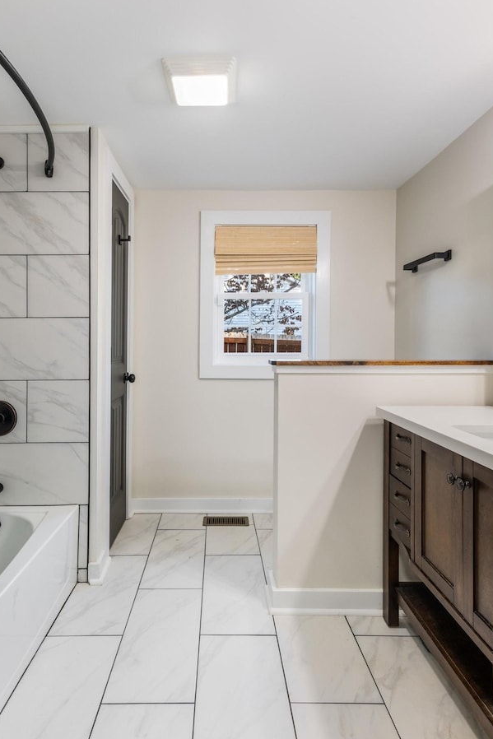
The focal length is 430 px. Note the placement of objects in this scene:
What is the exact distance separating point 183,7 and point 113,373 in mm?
1758

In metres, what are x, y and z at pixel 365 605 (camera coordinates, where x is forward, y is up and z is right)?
(1.93, -1.06, 0.54)

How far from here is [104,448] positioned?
2.30 m

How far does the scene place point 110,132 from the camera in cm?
224

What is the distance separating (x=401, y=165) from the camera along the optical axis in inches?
102

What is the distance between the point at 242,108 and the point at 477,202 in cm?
120

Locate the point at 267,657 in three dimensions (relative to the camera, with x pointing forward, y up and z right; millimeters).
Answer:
(1633, -1095, 79)

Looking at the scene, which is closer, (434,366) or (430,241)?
(434,366)

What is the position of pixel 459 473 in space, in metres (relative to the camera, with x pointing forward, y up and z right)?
(1.26, -0.31, 0.63)

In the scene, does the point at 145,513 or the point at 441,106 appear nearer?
the point at 441,106

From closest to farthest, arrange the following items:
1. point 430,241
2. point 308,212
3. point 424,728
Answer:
point 424,728
point 430,241
point 308,212

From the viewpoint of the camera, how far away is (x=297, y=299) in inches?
125

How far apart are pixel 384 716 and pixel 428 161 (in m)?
2.69

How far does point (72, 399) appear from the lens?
2.19 metres

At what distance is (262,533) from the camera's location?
2.74 m

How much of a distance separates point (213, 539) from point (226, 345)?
134 cm

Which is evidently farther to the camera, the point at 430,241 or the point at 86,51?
the point at 430,241

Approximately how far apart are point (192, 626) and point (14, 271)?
187cm

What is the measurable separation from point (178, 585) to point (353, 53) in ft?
7.98

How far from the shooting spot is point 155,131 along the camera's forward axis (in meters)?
2.20

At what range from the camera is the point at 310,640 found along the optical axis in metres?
1.74

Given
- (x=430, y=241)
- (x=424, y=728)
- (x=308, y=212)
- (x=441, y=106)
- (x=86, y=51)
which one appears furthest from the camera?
(x=308, y=212)

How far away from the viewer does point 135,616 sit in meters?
1.87
